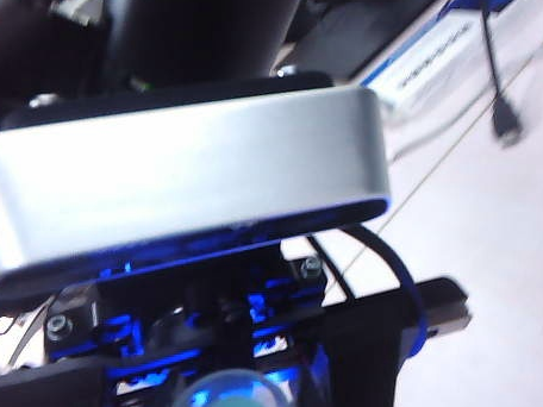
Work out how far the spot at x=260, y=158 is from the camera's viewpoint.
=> 99 mm from the camera.
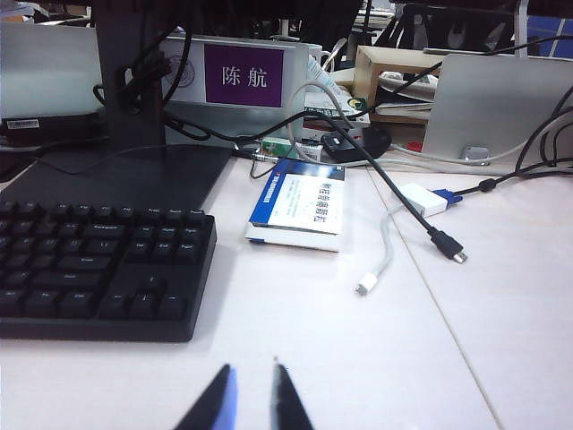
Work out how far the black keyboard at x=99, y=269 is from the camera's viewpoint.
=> 299 mm from the camera.
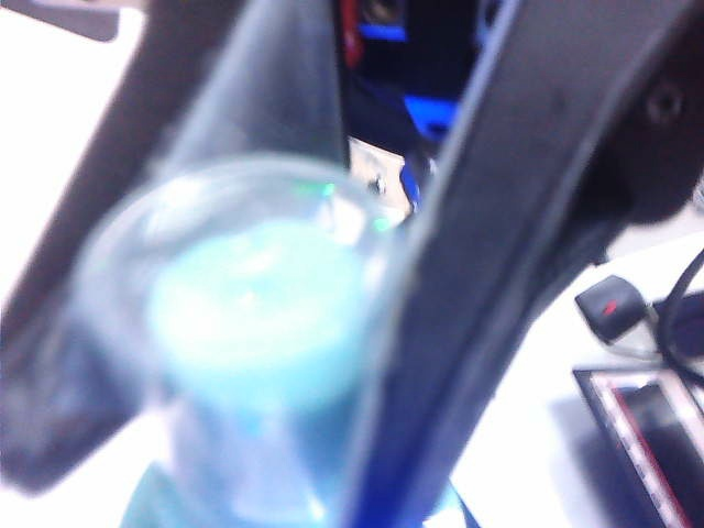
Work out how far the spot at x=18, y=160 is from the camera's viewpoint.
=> 267 mm from the camera.
